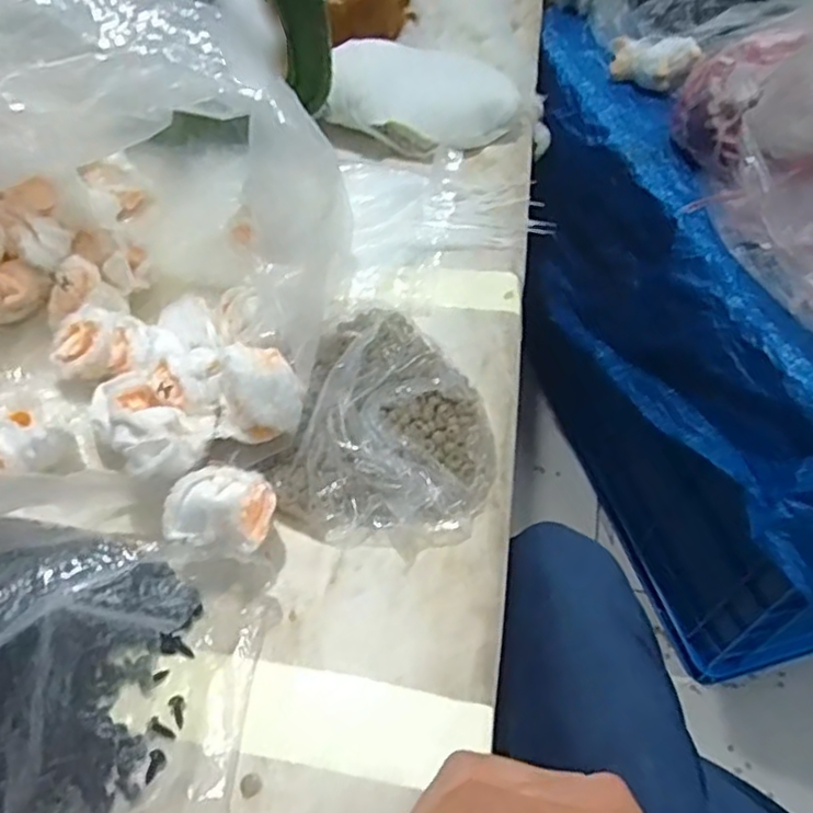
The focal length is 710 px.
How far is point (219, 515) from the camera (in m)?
0.364
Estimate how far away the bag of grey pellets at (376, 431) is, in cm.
44.3
